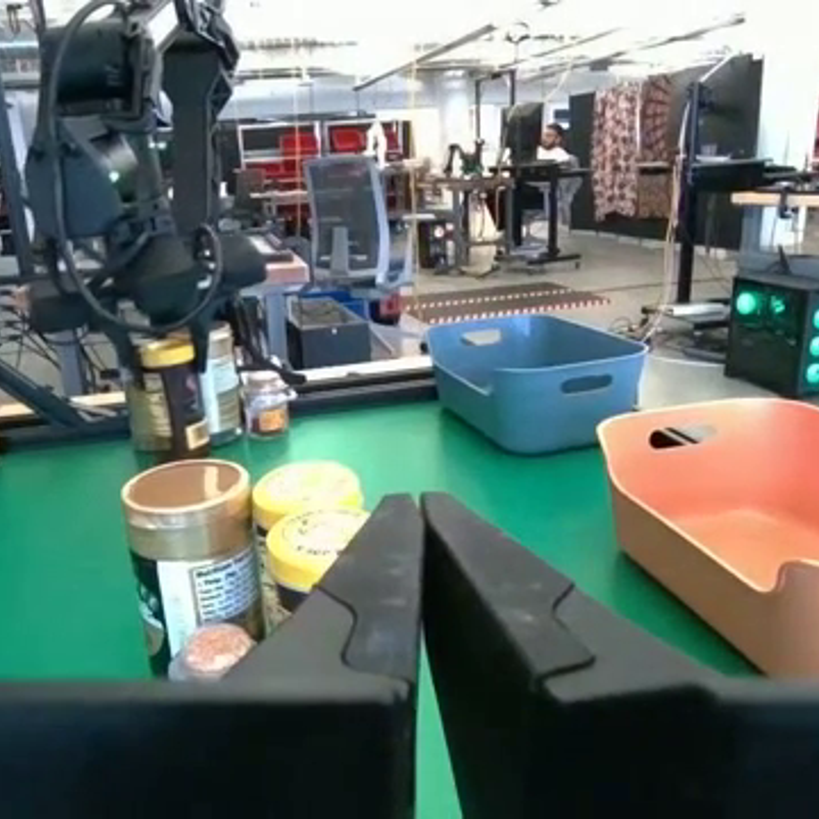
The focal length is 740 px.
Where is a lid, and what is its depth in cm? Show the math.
Position in the image: (310, 535)
Edge pixels: (275, 580), (330, 511)
Apparent span = √((330 - 275)² + (580 - 511)²) = 88 px
Real span ≈ 3.7 cm
Distance = focal length × real span / apparent span = 740 × 3.7 / 88 = 31.1 cm
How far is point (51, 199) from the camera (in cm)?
48.5
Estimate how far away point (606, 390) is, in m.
0.643
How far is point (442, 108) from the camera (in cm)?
478.2
